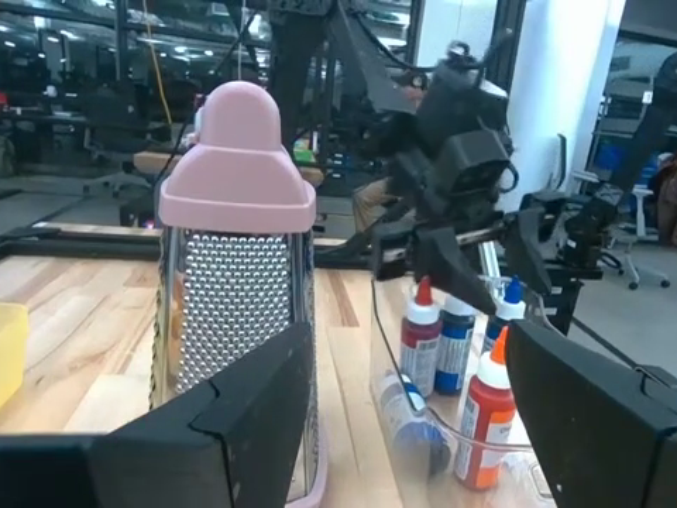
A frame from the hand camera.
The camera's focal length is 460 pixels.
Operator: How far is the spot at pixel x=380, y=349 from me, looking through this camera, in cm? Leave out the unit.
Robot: 50.1
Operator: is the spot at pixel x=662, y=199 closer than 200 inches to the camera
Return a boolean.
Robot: True
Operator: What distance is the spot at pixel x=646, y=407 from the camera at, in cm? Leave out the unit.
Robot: 6.1
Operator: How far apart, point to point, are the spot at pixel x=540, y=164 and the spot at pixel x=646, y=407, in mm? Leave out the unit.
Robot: 4688
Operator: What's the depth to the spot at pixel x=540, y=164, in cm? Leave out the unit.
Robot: 425.2
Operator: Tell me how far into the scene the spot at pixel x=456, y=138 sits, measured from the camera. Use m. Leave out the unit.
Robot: 0.383
